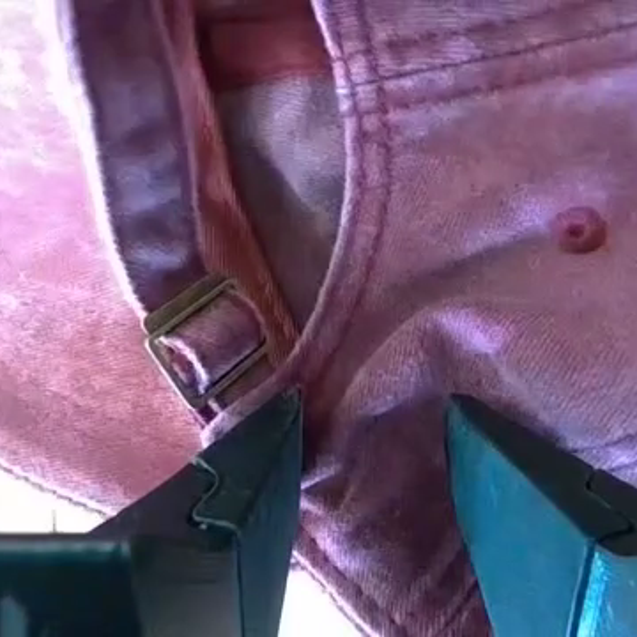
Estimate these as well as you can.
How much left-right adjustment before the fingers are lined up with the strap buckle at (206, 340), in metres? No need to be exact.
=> 0.04 metres left or so.
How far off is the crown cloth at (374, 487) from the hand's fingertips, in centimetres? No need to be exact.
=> 2 centimetres in a straight line.
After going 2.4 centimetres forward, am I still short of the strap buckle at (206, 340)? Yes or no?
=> No
